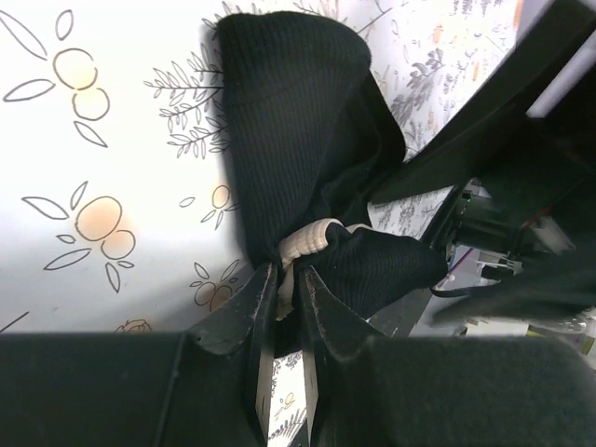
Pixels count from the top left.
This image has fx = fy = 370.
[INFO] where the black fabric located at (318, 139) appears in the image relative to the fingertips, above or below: above
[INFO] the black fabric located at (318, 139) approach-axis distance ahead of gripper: 30 mm
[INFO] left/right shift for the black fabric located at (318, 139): 11 mm right
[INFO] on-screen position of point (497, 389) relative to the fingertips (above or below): below
